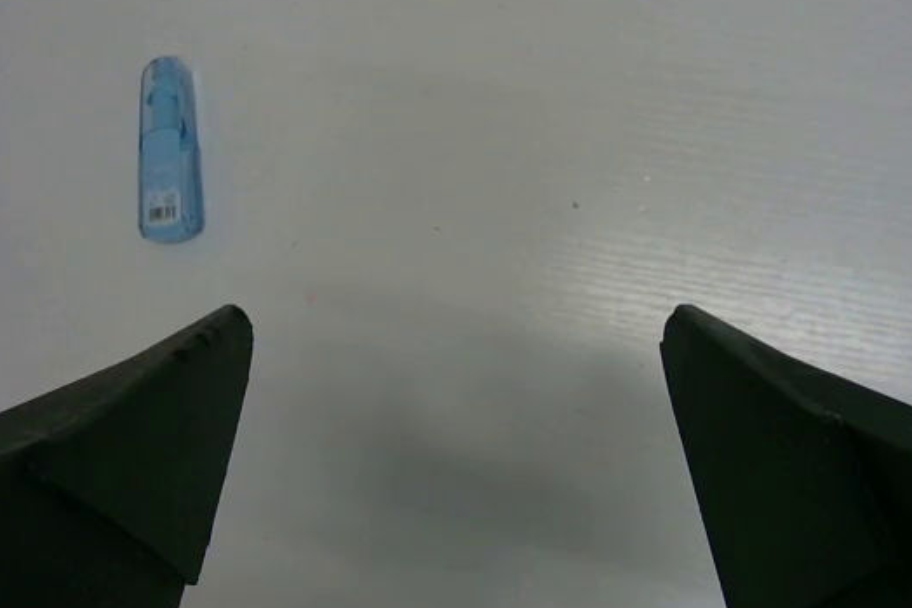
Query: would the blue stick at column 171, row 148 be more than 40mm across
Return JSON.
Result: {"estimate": false}
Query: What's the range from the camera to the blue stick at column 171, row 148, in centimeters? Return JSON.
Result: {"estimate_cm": 29.1}
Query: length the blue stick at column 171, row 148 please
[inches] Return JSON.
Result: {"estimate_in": 3.3}
